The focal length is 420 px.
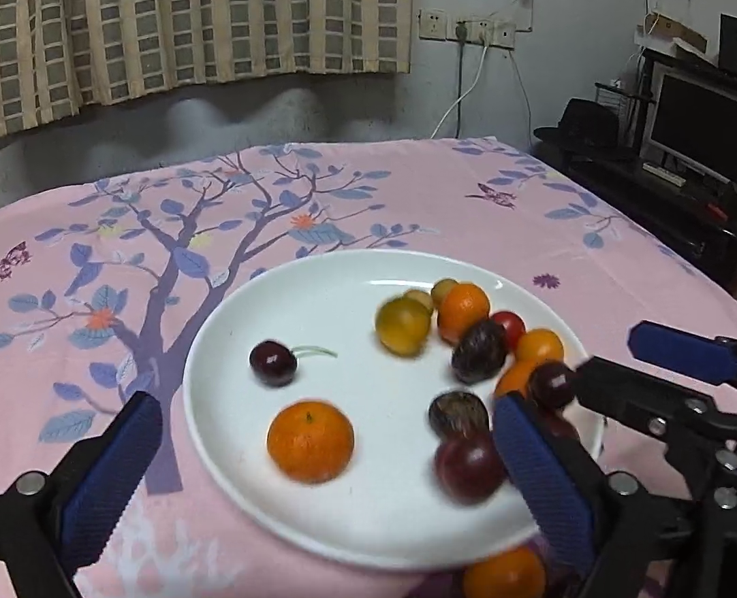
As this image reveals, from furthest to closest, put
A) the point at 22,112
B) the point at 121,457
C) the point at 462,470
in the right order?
the point at 22,112 → the point at 462,470 → the point at 121,457

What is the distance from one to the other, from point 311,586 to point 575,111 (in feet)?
4.336

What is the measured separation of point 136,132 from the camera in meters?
0.859

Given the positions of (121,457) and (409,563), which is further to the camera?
(409,563)

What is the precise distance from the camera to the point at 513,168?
0.612 meters

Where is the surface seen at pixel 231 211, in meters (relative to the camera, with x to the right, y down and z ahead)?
(-0.154, -0.098, 0.448)

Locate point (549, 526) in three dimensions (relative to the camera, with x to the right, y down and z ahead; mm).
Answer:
(42, 51, 78)

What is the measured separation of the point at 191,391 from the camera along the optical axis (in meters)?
0.213

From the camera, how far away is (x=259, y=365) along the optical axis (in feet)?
0.807

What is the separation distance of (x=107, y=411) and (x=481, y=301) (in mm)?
266

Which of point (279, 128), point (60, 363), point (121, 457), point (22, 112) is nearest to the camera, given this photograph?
point (121, 457)

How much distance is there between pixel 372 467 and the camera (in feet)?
0.709

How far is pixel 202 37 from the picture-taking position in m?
0.767

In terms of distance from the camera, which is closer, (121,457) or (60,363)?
(121,457)

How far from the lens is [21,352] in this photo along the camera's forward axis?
0.832 ft

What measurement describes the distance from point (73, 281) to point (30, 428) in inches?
6.90

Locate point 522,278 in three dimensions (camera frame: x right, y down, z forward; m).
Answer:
(0.147, -0.018, 0.379)

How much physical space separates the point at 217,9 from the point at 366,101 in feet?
1.568

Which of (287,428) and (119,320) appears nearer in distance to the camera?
(287,428)

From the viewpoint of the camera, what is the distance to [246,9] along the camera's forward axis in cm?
74.1

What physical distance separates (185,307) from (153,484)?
161 mm

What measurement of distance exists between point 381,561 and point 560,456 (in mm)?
103

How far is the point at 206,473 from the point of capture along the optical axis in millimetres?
205
